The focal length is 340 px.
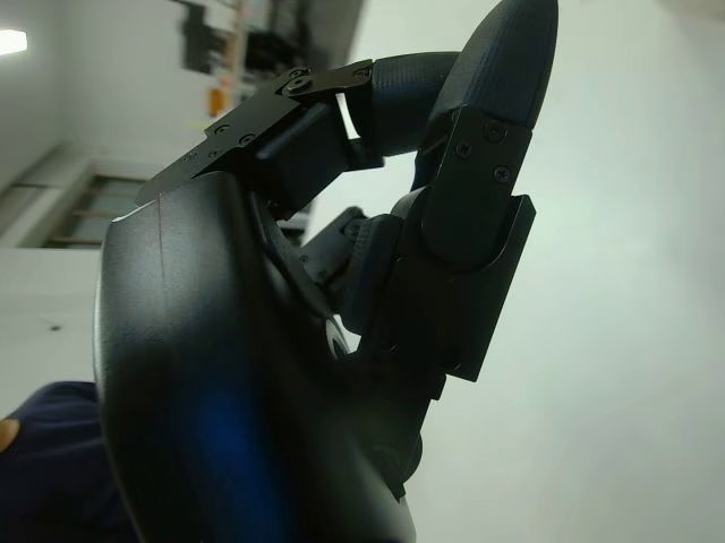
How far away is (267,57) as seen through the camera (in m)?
2.79

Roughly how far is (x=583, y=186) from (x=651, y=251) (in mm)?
57

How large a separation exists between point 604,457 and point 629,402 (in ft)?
0.13

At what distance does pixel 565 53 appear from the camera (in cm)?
22.9

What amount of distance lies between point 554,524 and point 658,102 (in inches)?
10.44

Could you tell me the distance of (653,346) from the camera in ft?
0.58

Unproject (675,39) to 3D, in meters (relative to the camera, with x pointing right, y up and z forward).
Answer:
(0.171, 0.119, 0.171)

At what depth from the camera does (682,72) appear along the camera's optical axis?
0.17 metres

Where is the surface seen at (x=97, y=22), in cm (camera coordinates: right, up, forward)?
(-234.7, 221.3, 301.4)

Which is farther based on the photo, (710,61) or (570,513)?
(570,513)

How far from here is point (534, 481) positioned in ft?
0.77

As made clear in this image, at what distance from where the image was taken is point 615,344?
0.637 feet

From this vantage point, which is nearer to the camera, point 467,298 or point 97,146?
point 467,298

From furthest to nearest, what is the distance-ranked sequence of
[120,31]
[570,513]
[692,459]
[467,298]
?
[120,31], [570,513], [692,459], [467,298]

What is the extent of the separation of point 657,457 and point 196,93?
402.1cm

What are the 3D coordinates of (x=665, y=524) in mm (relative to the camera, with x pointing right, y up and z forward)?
(159, -134, 163)

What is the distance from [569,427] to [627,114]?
195 mm

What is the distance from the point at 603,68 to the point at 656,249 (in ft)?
0.38

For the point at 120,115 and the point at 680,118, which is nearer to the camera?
the point at 680,118

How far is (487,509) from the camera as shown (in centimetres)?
27.1

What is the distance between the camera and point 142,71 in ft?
10.75

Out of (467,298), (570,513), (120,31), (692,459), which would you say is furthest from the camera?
(120,31)

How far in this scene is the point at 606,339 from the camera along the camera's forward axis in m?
0.20
